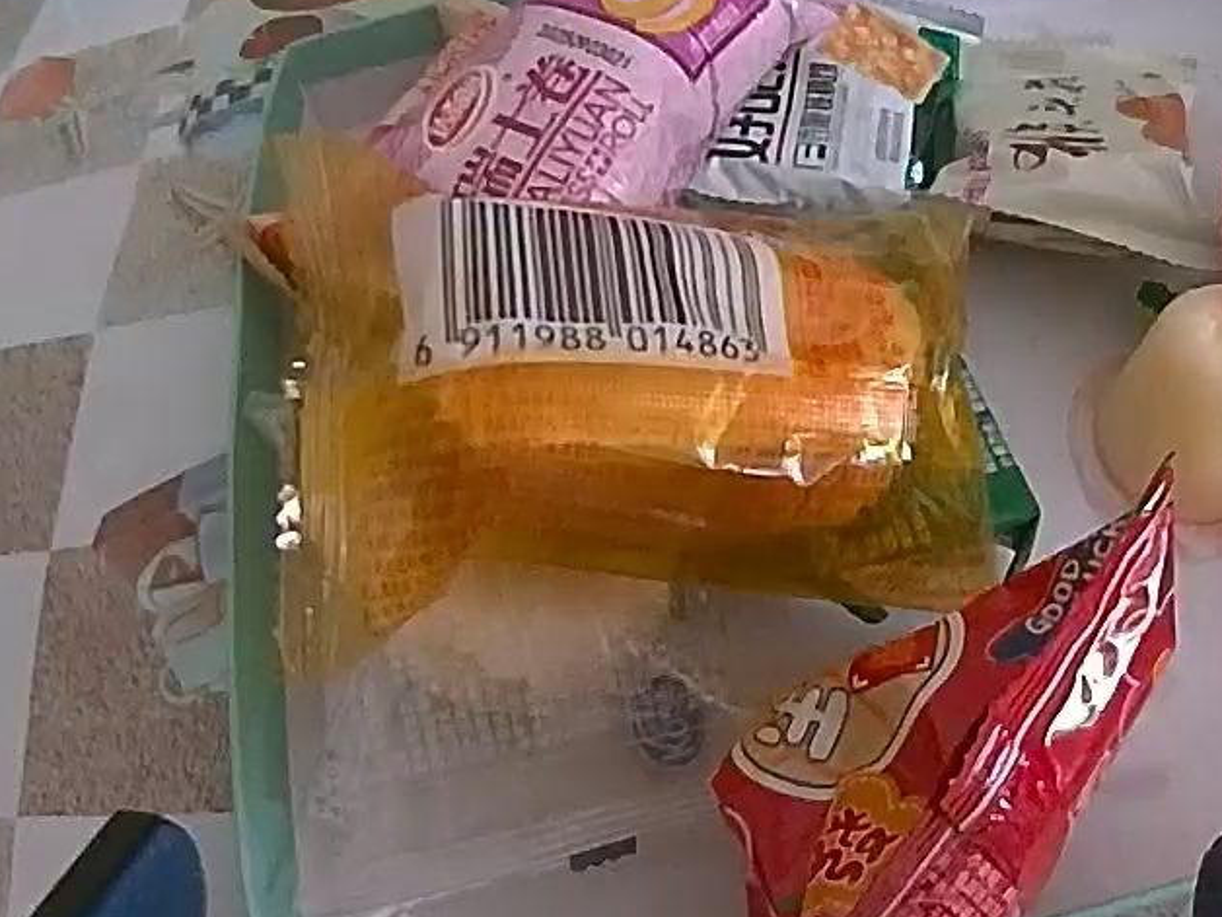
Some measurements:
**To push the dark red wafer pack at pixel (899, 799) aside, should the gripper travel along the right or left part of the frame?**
right

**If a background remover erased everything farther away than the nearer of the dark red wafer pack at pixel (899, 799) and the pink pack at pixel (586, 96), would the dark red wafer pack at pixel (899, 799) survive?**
yes

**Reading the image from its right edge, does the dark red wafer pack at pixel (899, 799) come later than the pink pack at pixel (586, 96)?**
no

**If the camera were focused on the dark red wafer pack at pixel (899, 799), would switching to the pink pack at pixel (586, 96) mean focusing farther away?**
yes

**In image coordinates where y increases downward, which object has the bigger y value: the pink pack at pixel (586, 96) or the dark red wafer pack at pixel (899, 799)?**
the dark red wafer pack

